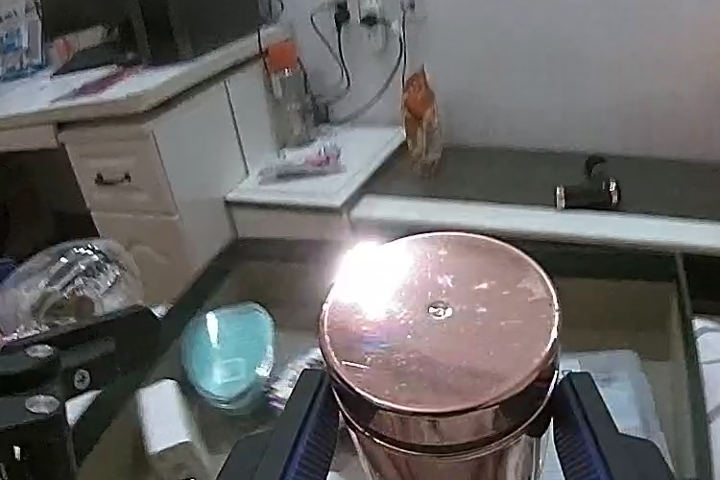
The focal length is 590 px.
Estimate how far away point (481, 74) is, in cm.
132.9
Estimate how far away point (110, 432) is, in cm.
25.8
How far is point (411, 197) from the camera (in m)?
1.218
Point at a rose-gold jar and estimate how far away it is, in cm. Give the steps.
Location: (440, 328)
Edge pixels: (331, 379), (555, 379)
Size in the image = 555 − 331 = 224 px
Physical size ≈ 4.1 cm
Distance from the camera = focal length × physical size ÷ size in the image = 590 × 4.1 ÷ 224 = 10.8 cm
